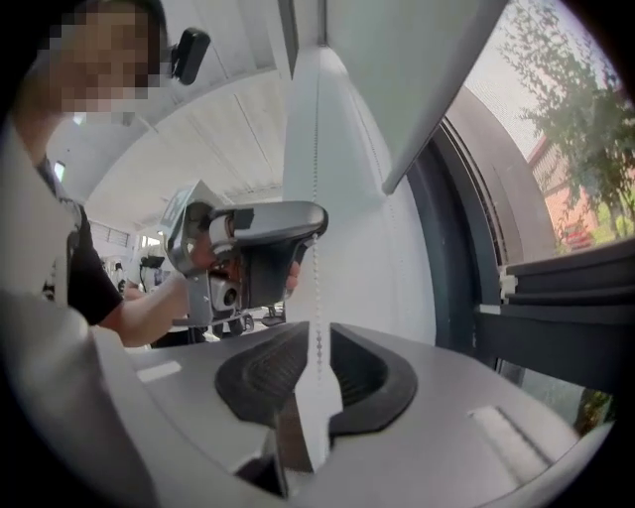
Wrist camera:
(1) Can you tell me whether the spot at pixel [283, 223] or the spot at pixel [432, 222] is closer to the camera?
Solution: The spot at pixel [283, 223].
(2) Is distance camera to the spot at pixel [417, 282] smaller than 340 mm?
Solution: Yes.
(3) please estimate depth for the spot at pixel [354, 251]
Solution: Approx. 216 mm.
